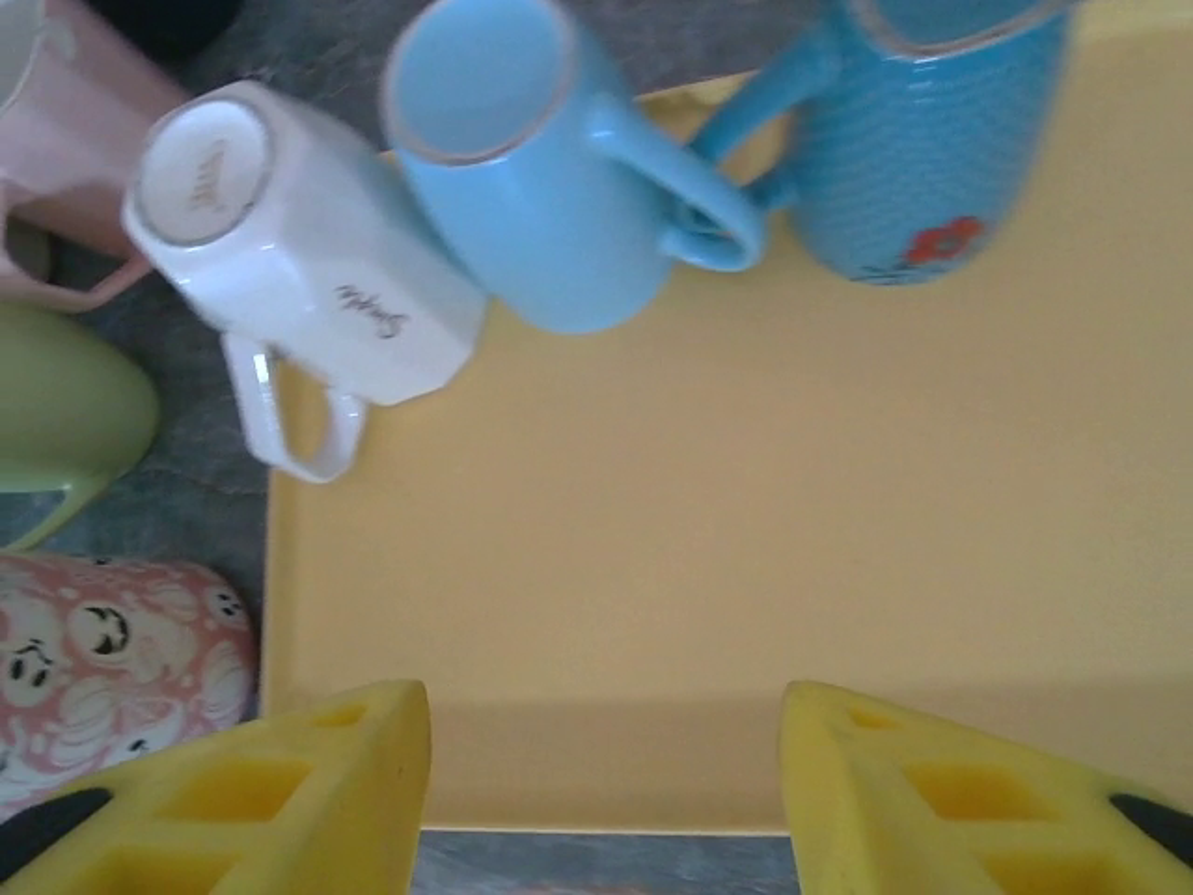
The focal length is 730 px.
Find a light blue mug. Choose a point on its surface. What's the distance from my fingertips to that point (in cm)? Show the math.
Where the fingertips would meet: at (607, 715), depth ≈ 9.3 cm
Light blue mug: at (532, 168), depth ≈ 19.6 cm
Ahead = object depth - fingertip depth = 19.6 - 9.3 = 10.3 cm
Right of the fingertips ≈ -2.0 cm
Down from the fingertips ≈ -10.9 cm
Total distance = √(ahead² + right² + down²) = √(10.3² + (-2.0)² + (-10.9)²) = 15.1 cm
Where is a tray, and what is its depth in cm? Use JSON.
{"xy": [709, 541], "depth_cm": 26.0}
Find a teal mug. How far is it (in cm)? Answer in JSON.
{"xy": [932, 151], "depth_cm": 19.2}
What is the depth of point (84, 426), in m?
0.291
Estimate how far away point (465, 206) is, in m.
0.208
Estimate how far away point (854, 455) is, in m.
0.253
